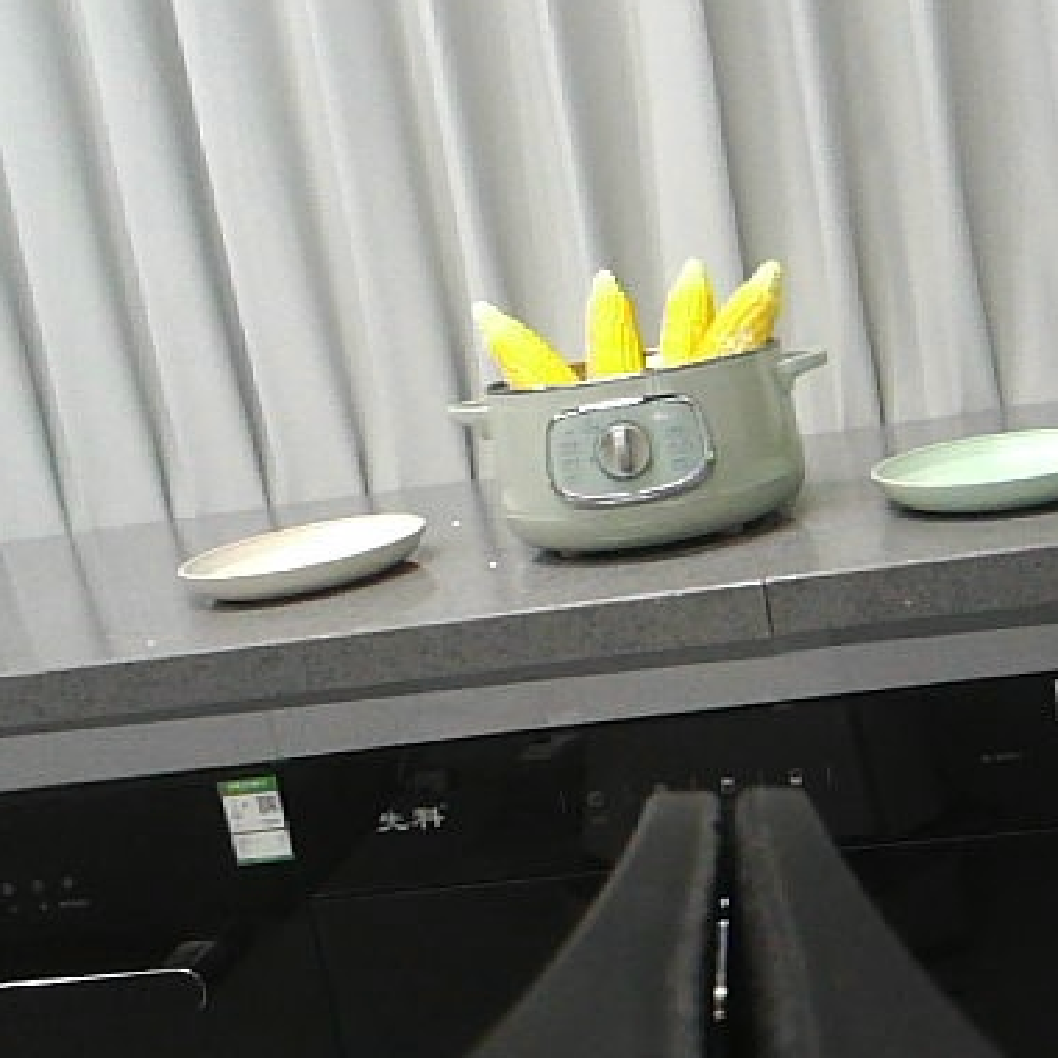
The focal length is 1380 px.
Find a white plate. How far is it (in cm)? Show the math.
Location: (243, 574)
Edges: (186, 582), (418, 535)
Size in pixels = sqrt((418 - 186)^2 + (582 - 535)^2) = 237 px
Real size ≈ 18.0 cm
Distance from the camera = focal length * real size / size in pixels = 1380 * 18.0 / 237 = 104.8 cm
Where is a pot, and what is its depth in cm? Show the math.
Location: (664, 452)
Edges: (636, 375), (661, 540)
Size in pixels = sqrt((661 - 636)^2 + (540 - 375)^2) = 167 px
Real size ≈ 12.2 cm
Distance from the camera = focal length * real size / size in pixels = 1380 * 12.2 / 167 = 100.8 cm
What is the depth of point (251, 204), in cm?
154.8
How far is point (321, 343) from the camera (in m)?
1.58
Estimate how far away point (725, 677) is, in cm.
94.4
